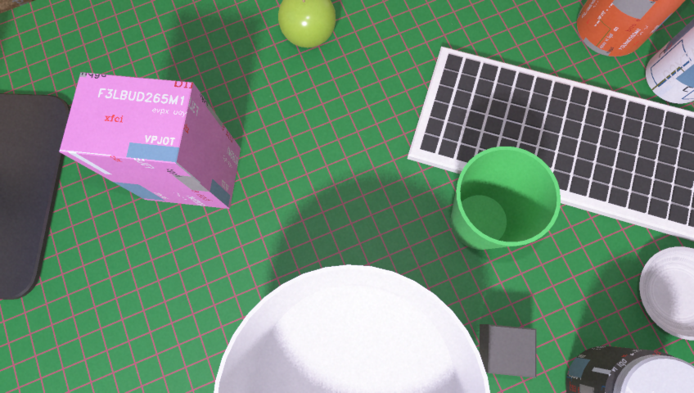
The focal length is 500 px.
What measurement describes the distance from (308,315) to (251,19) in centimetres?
33.7

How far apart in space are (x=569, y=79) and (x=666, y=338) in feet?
0.884

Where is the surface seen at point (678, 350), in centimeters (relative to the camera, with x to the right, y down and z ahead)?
(30.8, 14.4, 46.5)

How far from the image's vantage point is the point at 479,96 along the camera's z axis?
20.35 inches

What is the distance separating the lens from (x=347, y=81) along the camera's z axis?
1.790ft

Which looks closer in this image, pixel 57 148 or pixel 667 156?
pixel 667 156

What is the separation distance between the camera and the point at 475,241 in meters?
0.438

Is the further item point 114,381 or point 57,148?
point 57,148

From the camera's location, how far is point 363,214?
50.8cm

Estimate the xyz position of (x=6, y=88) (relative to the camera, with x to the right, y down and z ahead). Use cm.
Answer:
(-38.3, -12.2, 56.0)

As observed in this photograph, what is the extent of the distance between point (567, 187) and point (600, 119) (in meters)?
0.082

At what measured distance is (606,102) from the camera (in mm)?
510

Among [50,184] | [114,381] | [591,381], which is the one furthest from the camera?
[50,184]

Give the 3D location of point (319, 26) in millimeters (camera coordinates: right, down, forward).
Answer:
(-28, -175, 514)

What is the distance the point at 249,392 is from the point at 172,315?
11.1 cm

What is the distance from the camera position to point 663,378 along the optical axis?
14.34 inches

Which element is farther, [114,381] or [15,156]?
[15,156]

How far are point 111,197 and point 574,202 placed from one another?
0.472 metres

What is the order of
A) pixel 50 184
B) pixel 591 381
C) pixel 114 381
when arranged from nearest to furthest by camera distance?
1. pixel 591 381
2. pixel 114 381
3. pixel 50 184

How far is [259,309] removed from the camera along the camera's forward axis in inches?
14.87

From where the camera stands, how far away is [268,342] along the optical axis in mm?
477

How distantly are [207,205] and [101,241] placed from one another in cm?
11.5

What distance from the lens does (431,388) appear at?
461 millimetres
